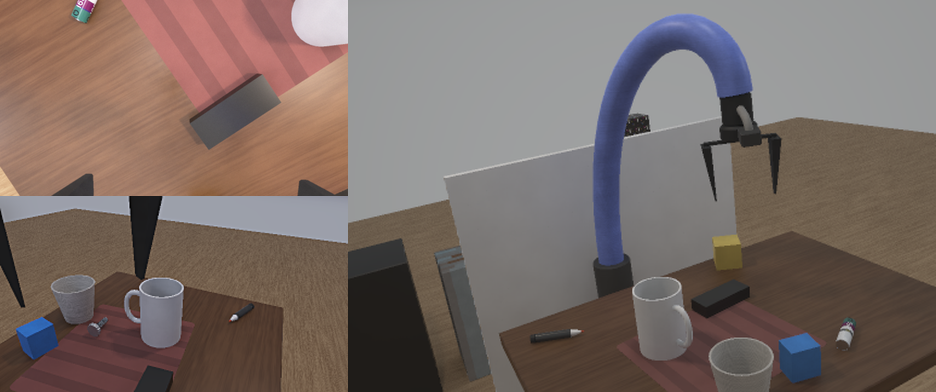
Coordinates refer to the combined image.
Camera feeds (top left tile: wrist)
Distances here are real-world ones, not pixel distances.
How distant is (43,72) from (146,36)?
0.517ft

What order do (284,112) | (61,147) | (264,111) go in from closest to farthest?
(264,111) < (284,112) < (61,147)

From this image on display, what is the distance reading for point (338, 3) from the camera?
0.215m

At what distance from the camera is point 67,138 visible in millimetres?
350

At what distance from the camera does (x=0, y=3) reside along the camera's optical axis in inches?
12.84

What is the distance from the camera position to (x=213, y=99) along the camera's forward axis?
1.085 feet

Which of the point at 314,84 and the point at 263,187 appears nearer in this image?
the point at 314,84

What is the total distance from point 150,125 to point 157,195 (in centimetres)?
11.0

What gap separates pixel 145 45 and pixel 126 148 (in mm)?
152

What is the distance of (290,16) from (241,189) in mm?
253

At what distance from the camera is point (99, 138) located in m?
0.348

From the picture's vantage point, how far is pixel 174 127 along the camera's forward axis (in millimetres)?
340

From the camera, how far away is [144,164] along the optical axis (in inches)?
13.80

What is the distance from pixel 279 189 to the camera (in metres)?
0.346

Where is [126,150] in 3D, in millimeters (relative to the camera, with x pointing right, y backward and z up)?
(-70, -349, -78)

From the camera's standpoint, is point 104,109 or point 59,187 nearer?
point 104,109

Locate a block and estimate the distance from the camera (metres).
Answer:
(234, 111), 0.307 metres

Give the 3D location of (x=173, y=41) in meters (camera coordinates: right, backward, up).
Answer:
(0.000, -0.322, 0.078)
